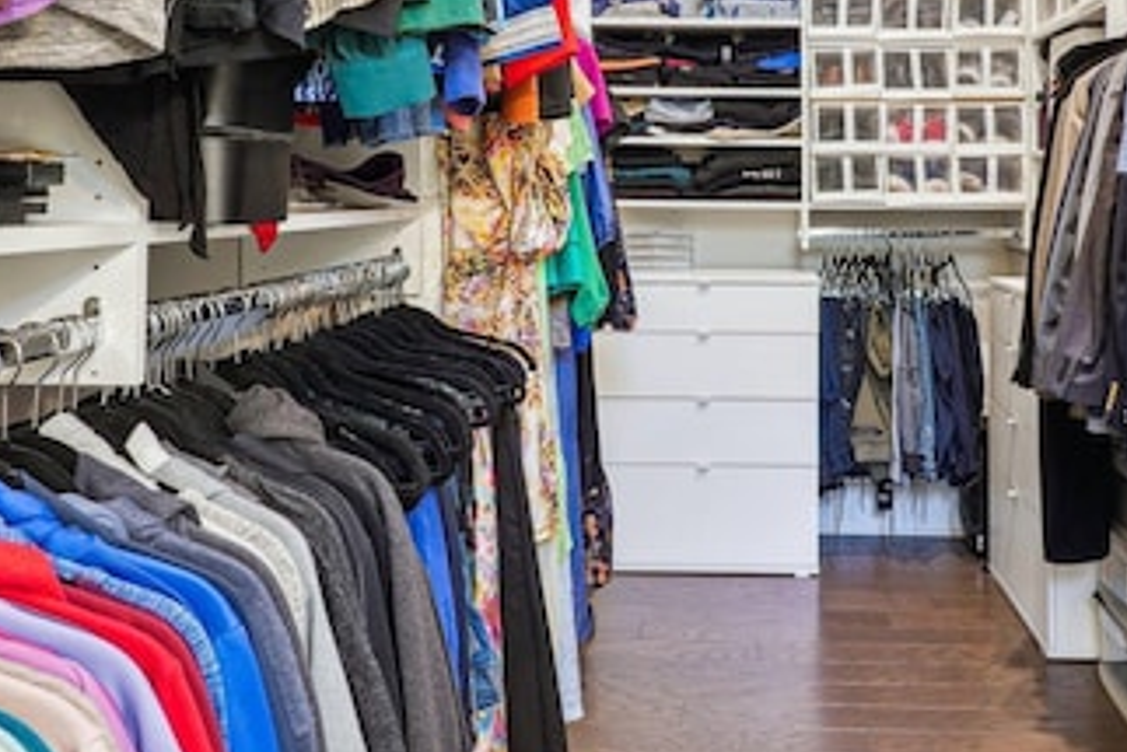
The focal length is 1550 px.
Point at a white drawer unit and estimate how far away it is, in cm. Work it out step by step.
Position in the image: (715, 424)
Endpoints: (708, 571), (719, 274)
Size in pixels = √((719 − 708)² + (571 − 274)²) = 297 px
Real size ≈ 94.0 cm
Distance = focal length × real size ÷ size in pixels = 1550 × 94.0 ÷ 297 = 490.6 cm
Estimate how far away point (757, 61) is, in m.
5.21
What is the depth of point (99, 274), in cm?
190.4
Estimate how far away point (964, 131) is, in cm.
511.7
